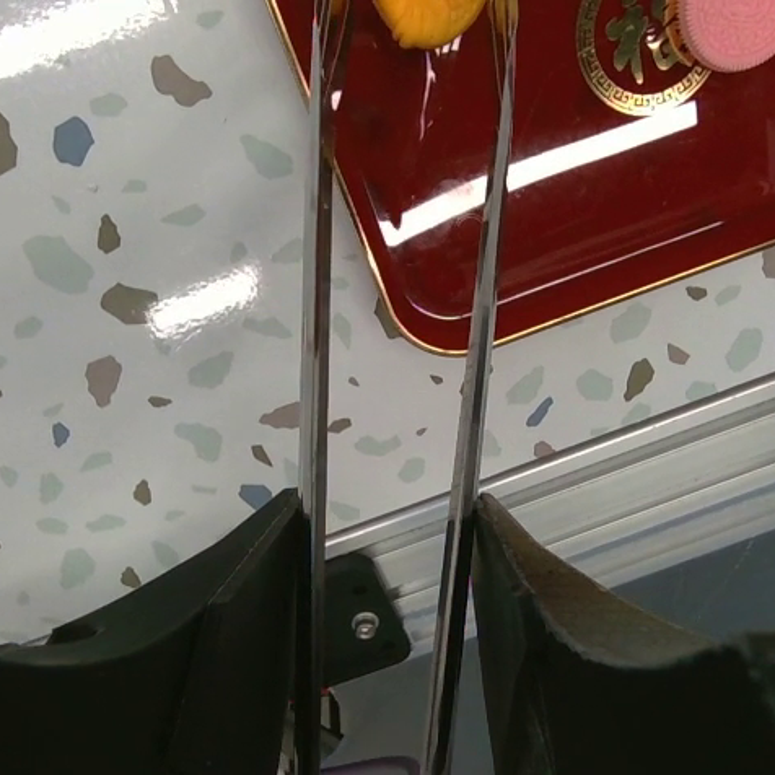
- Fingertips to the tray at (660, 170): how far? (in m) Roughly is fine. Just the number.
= 0.17
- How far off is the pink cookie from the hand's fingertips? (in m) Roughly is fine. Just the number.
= 0.20
